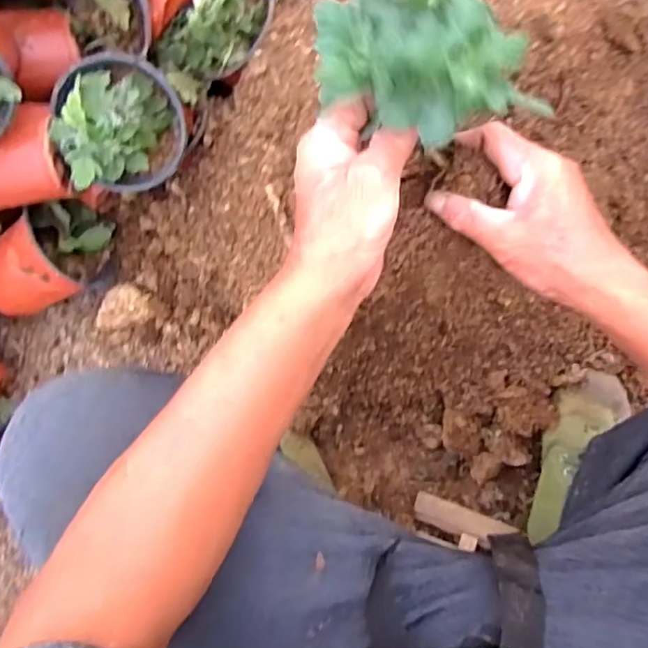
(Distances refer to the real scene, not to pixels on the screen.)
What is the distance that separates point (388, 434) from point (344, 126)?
464mm

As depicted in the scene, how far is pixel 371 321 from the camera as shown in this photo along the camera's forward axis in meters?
0.59

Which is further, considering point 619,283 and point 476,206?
point 476,206

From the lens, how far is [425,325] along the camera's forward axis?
58.5 cm

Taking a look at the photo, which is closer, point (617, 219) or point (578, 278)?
point (578, 278)

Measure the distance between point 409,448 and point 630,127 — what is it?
17.05 inches

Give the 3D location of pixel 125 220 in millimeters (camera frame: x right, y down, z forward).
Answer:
(-249, -133, 707)

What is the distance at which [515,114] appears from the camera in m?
0.45

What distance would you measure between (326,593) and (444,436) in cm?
30.0

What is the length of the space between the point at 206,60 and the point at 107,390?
0.39 meters

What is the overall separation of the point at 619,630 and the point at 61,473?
0.35m

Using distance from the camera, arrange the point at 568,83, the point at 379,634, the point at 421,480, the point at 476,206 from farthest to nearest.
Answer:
the point at 421,480 → the point at 568,83 → the point at 379,634 → the point at 476,206

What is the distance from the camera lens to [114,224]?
2.349 feet

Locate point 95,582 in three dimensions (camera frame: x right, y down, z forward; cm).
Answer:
(-10.9, 12.3, 29.3)

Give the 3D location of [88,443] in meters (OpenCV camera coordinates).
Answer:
(-0.141, 0.070, 0.357)

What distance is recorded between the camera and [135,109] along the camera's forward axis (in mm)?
520

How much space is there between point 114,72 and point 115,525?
1.400 feet

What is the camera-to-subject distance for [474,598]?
1.297ft

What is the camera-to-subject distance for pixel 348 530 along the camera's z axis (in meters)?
0.42

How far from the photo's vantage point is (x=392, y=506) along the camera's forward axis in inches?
26.95

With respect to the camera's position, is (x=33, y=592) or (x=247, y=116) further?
(x=247, y=116)

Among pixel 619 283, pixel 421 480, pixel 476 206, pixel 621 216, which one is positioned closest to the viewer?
pixel 619 283

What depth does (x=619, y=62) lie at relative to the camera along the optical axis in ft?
1.39
